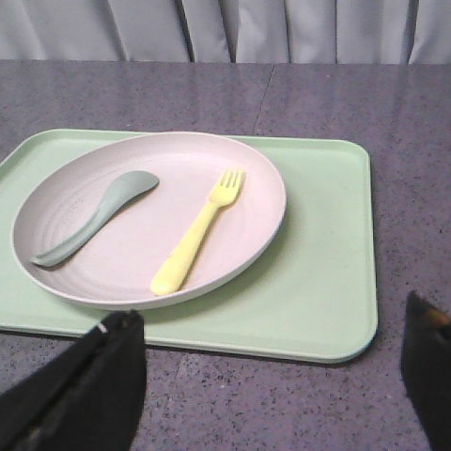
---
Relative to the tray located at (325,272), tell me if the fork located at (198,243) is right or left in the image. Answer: left
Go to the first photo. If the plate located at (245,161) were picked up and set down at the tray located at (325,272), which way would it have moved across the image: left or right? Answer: right
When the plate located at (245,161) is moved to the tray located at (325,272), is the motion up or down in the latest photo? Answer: down
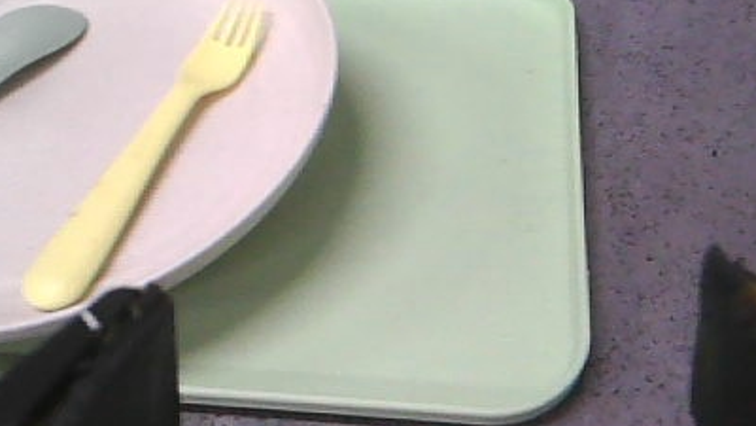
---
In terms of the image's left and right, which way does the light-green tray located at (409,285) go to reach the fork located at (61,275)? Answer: left
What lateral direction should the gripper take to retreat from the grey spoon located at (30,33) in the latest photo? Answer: right
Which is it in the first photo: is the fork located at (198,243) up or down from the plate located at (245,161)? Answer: down
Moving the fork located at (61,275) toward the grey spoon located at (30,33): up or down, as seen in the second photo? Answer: up
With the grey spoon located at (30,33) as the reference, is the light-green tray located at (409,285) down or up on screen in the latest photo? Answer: down
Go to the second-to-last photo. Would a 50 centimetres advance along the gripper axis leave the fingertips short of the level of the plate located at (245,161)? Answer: no
